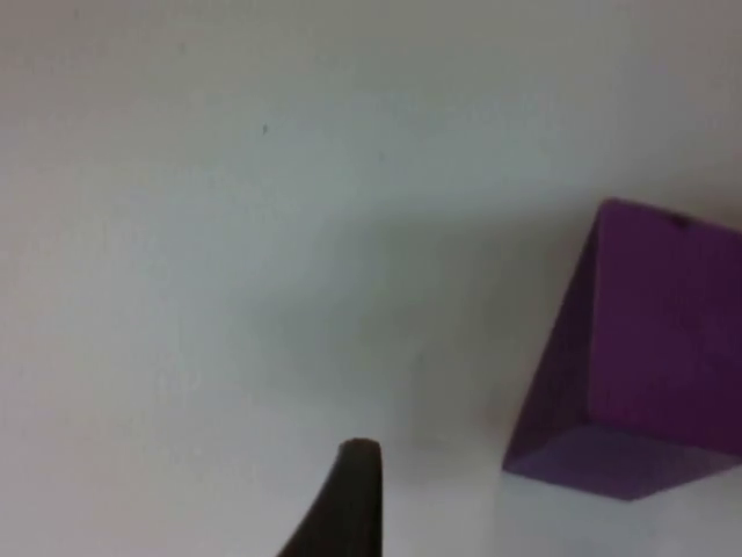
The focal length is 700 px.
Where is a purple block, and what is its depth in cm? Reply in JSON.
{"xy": [655, 348], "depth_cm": 12.0}
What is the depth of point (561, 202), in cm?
13.5
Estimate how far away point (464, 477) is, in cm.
15.3
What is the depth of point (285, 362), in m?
0.144
